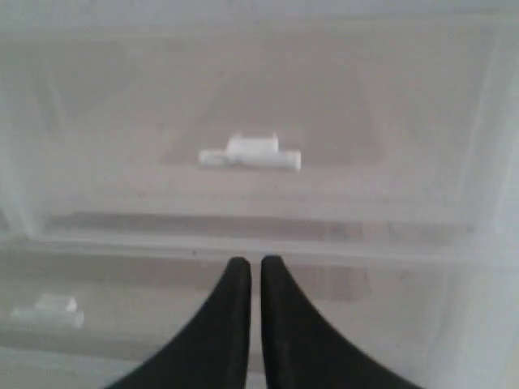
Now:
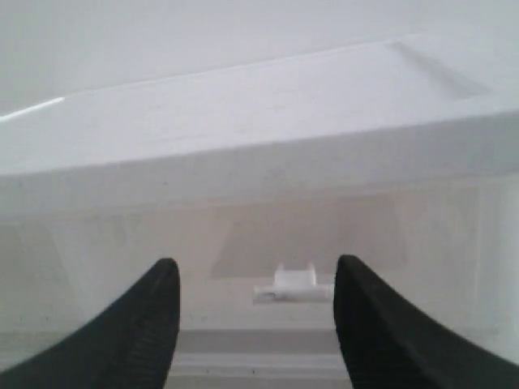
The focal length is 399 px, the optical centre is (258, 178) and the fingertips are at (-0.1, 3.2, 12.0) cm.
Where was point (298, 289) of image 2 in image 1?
[255, 155]
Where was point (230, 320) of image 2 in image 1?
[179, 204]
